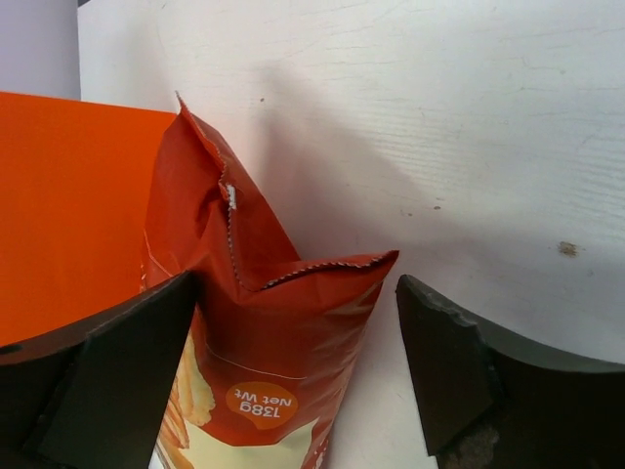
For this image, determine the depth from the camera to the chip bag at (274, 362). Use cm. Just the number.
13.6
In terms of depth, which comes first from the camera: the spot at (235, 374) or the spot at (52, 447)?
spot at (52, 447)
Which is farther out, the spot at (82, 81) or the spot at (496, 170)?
spot at (82, 81)
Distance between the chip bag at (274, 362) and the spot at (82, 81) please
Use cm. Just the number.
65.8
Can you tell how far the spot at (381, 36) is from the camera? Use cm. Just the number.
19.2
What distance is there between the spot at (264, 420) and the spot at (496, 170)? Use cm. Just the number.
13.7
